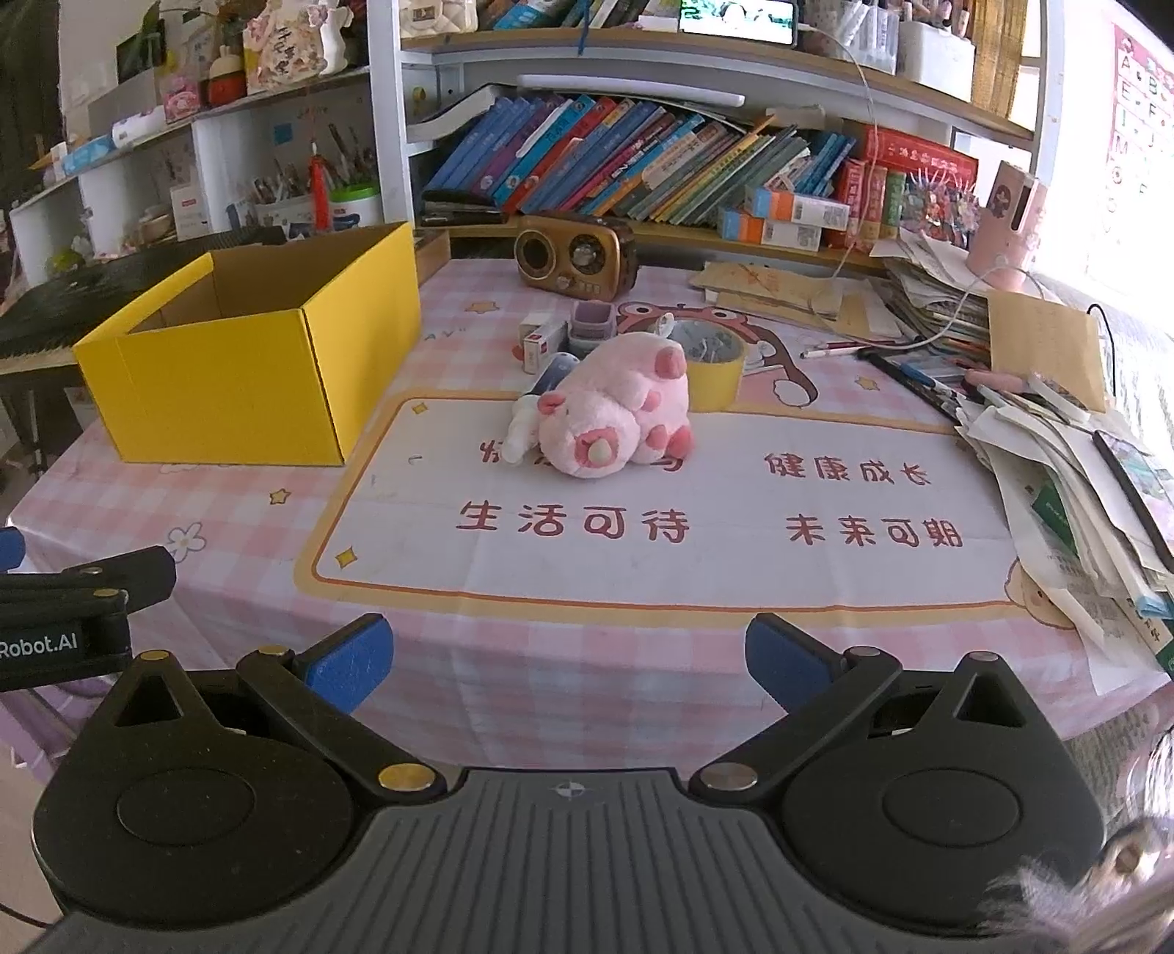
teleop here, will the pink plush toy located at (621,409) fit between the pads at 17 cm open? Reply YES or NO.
YES.
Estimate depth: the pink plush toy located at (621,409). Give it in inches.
I'd estimate 12.7 in.
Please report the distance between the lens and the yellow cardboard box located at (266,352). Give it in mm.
Depth: 299 mm.
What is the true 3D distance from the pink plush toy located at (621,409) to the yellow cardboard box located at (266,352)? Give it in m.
Around 0.224 m.
